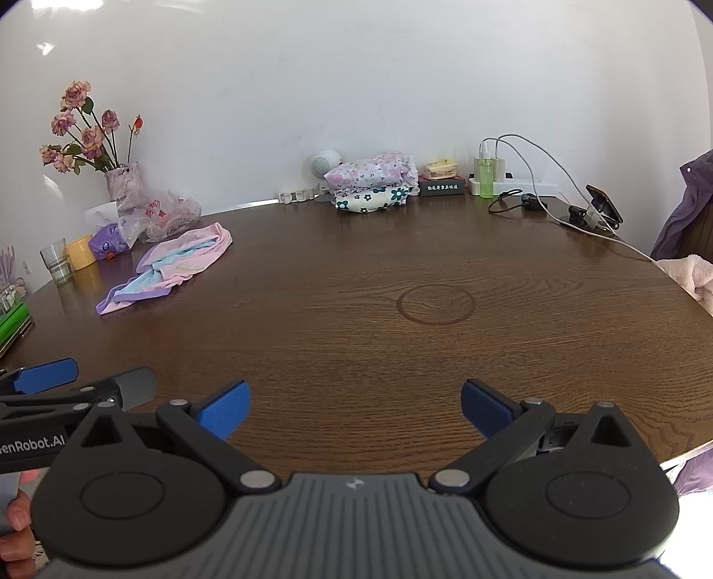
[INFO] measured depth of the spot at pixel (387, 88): 0.714 metres
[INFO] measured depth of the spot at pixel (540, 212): 0.567 metres
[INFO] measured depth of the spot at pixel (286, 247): 0.534 metres
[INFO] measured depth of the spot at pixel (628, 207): 0.733 metres
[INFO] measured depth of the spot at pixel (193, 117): 0.797 metres
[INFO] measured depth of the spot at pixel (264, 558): 0.036 metres
